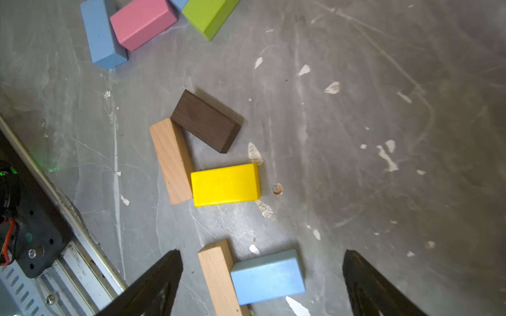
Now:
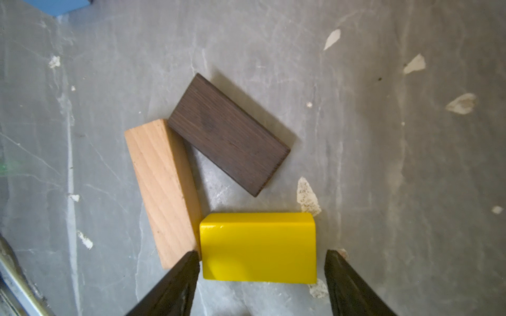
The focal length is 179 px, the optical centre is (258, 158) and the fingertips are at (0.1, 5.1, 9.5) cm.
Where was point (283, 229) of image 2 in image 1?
[236, 169]
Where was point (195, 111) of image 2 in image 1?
[185, 109]
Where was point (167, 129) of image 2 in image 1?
[172, 122]
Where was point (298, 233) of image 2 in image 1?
[245, 171]
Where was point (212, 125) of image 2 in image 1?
[194, 116]
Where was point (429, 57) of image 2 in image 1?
[311, 65]
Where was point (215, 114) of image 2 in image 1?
[195, 110]
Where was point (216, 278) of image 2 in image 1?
[201, 205]
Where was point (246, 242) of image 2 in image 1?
[217, 179]
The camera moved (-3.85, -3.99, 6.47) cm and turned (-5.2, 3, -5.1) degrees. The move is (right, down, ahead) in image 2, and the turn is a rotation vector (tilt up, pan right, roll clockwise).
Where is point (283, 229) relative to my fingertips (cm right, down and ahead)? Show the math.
In image 1: (236, 169)
Lens distortion: small
Corrected for the turn = (236, 169) rotated by (5.2, -3, 5.1) degrees = (226, 150)
Disparity in y = 150 - 229 = -79 px
Pixels from centre = 150 - 158 = -8 px
Depth = (focal length · move down - pixels from centre · move ahead) / disparity = (179 · (-3.99) - (-8) · 6.47) / (-79) = (-714.21 - (-51.76)) / (-79) = -662.45 / (-79) = 8.4 cm
Right of the camera ≈ 1.2 cm
Down from the camera ≈ 3.1 cm
From the fingertips = (right, down, depth) - fingertips = (1.2, 3.1, 8.4) - (0.1, 5.1, 9.5) = (1.1, -2.0, -1.1) cm
Between the fingers? no
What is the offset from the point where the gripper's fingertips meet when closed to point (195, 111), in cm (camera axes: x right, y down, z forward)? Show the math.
In image 1: (185, 109)
Lens distortion: small
Corrected for the turn = (185, 109) rotated by (5.2, -3, 5.1) degrees = (177, 83)
Disparity in y = 83 - 111 = -28 px
Pixels from centre = 83 - 158 = -75 px
Depth = (focal length · move down - pixels from centre · move ahead) / disparity = (179 · (-3.99) - (-75) · 6.47) / (-28) = (-714.21 - (-485.25)) / (-28) = -228.96 / (-28) = 8.2 cm
Right of the camera = (x - centre x) · depth / focal length = (195 - 258) · 8.2 / 179 = -2.9 cm
Down from the camera = (y - centre y) · depth / focal length = (111 - 158) · 8.2 / 179 = -2.2 cm
From the fingertips = (right, down, depth) - fingertips = (-2.9, -2.2, 8.2) - (0.1, 5.1, 9.5) = (-3.0, -7.3, -1.3) cm
Between the fingers? no
